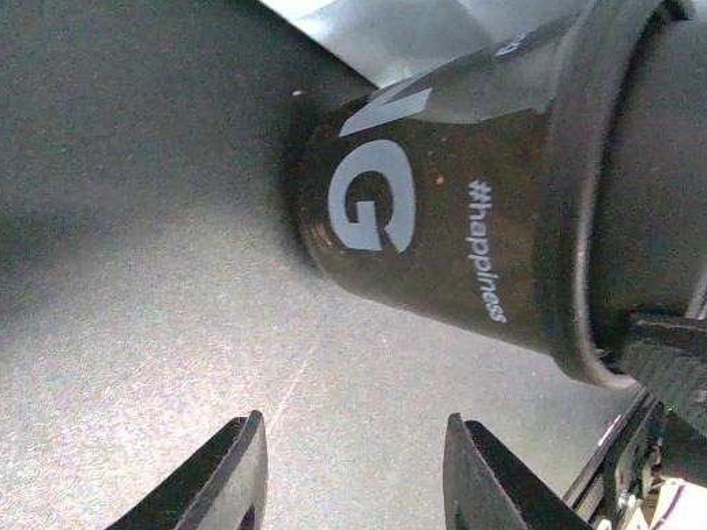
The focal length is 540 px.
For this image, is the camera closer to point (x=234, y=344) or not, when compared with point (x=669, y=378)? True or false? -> False.
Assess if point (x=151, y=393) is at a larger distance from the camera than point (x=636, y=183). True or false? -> True.
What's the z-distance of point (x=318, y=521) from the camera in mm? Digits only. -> 183
